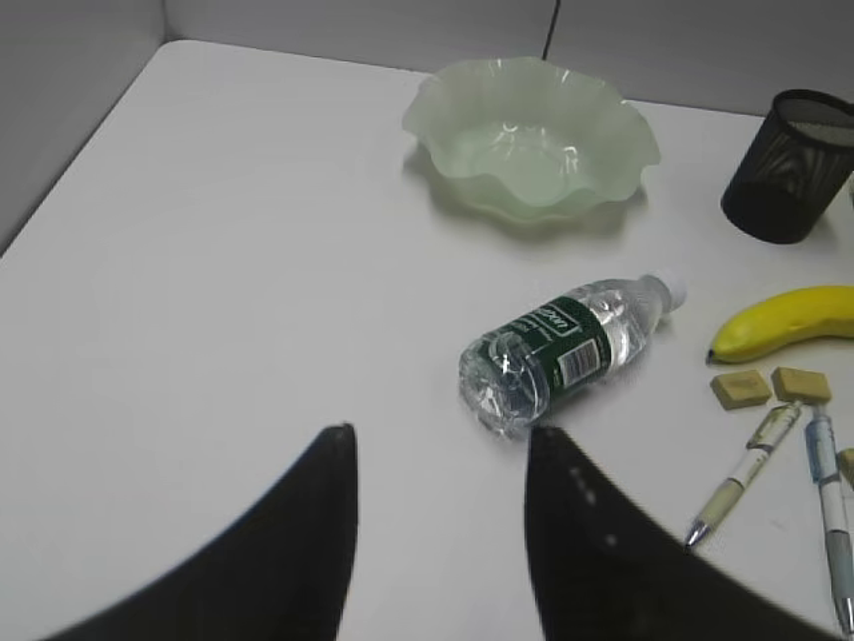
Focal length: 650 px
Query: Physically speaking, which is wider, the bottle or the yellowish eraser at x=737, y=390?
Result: The bottle.
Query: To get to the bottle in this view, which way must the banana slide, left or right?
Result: Left.
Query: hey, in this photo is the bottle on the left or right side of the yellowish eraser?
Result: Left.
